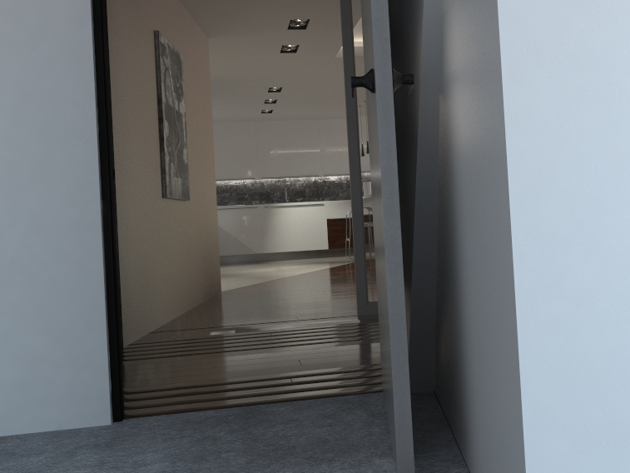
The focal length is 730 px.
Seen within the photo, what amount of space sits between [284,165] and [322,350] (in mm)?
9774

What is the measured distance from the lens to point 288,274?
9.26 meters

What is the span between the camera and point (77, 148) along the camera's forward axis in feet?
8.11

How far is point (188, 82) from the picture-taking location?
6223 millimetres

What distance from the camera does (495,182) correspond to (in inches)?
47.7

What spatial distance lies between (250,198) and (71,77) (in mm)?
11011

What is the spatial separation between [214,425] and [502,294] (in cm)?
142

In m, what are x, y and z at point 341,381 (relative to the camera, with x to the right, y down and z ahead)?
(0.11, 0.57, 2.88)

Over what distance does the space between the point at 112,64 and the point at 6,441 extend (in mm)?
2405

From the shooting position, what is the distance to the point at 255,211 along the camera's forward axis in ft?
42.0

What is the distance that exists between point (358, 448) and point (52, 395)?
3.49ft

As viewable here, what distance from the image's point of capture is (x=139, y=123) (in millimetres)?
4661

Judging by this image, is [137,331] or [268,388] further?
[137,331]

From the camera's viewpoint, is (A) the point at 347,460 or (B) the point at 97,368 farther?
(B) the point at 97,368

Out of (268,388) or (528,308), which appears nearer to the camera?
(528,308)

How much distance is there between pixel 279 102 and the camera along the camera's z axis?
11.3 metres

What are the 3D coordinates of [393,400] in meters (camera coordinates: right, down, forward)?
(0.19, 0.39, 1.74)

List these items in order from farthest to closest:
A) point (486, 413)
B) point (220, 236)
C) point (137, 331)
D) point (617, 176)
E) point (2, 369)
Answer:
point (220, 236) → point (137, 331) → point (2, 369) → point (486, 413) → point (617, 176)

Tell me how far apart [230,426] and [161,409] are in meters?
0.41

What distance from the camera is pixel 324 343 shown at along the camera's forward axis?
3821 mm

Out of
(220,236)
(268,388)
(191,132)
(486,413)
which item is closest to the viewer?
(486,413)

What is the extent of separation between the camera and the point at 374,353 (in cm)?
344

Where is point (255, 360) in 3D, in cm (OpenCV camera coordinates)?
(-28, 58, 346)
